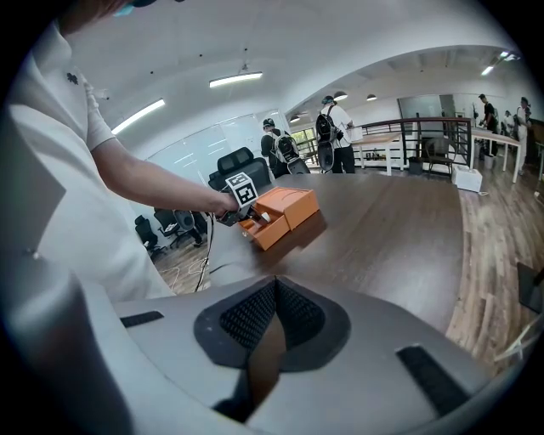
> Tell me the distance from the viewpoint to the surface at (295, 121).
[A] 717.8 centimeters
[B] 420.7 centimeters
B
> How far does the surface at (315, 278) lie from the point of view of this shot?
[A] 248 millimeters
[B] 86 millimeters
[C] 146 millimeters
A
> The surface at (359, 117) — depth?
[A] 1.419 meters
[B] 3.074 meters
B
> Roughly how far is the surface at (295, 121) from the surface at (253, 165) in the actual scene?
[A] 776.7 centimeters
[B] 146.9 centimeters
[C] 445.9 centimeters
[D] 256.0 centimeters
C
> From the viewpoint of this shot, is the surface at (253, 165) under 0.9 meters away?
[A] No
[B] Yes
A
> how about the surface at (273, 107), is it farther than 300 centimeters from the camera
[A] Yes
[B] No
A
